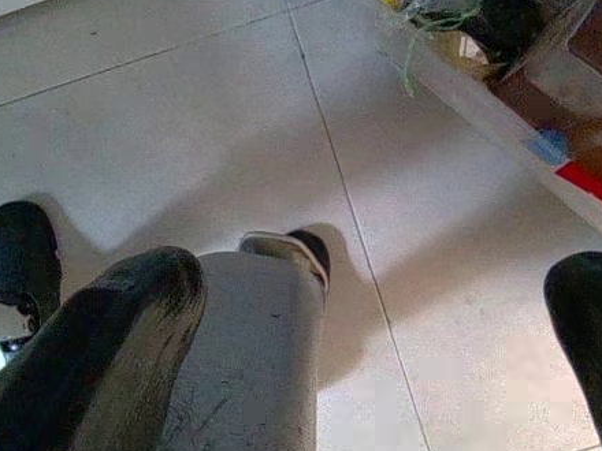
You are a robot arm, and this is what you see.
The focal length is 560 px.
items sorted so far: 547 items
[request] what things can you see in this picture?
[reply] there's a tiled floor, dark gripper fingers, a grey rounded shape at the bottom, something that looks like a shoe, and a box of mixed items in the top right.
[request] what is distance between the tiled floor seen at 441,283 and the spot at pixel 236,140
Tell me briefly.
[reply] ~0.285 metres
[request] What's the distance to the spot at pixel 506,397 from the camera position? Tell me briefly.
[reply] Somewhere near 0.624 metres.
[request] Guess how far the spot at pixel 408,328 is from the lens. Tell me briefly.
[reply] 0.632 metres, roughly.
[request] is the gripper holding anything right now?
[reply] nothing that i can see
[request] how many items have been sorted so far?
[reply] 547 items have been sorted so far.
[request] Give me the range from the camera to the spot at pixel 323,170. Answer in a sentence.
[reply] I'd estimate 0.628 metres.
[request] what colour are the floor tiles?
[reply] the floor tiles are a pale grey.
